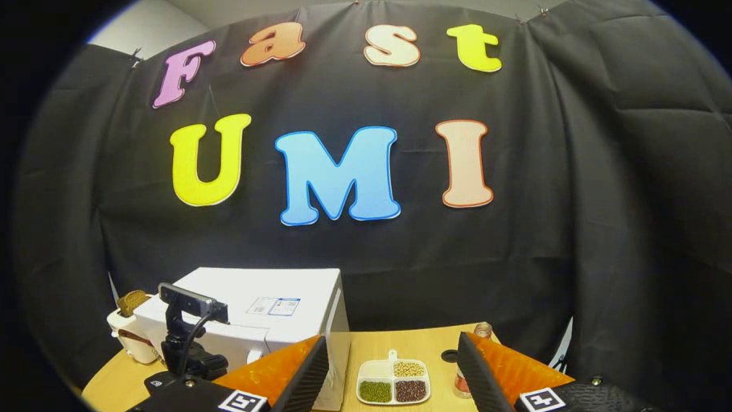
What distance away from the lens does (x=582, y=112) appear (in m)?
0.523

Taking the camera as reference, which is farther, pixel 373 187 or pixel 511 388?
pixel 373 187

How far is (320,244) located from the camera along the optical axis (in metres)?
0.726

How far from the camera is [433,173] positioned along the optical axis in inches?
28.17

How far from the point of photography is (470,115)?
0.706 metres

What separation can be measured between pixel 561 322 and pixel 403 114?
1004 mm

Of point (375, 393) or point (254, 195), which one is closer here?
point (375, 393)

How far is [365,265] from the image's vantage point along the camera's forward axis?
2.387 feet

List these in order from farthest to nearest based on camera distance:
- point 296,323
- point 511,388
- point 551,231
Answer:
point 551,231 > point 296,323 > point 511,388

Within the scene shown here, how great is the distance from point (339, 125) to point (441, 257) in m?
0.528

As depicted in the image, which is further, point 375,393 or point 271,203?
point 271,203

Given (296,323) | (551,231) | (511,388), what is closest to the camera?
(511,388)

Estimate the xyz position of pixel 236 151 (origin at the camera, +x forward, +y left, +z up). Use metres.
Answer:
(0.705, 0.397, 0.195)

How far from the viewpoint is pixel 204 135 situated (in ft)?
2.289

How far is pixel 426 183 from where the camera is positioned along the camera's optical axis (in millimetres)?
718

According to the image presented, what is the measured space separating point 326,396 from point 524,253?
2.408ft

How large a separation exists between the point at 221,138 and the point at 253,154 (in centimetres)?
14.4

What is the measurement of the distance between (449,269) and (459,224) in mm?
159

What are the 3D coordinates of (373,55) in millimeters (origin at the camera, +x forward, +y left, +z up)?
(705, -9, 562)

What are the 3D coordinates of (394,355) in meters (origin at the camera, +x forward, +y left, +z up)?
(0.518, -0.061, -0.404)

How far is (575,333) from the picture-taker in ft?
1.544

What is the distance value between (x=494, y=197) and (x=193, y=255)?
39.32 inches

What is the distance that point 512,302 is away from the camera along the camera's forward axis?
0.718m
